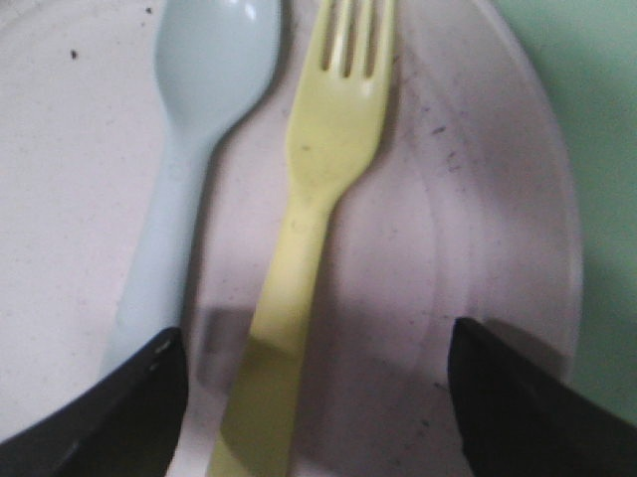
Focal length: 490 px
Side of the pale green tray located at [580, 42] the gripper is on (as seen in the image): left
To bring the speckled off-white plate located at [459, 224] to the horizontal middle of the image, push it to the left.
best vertical move in the frame to get closer to the fork located at [336, 118]: up
Horizontal move in the image needed to bring the speckled off-white plate located at [459, 224] to the fork located at [336, 118]: left.
the on-screen vertical direction for getting the pale green tray located at [580, 42] to the fork located at [336, 118] is down
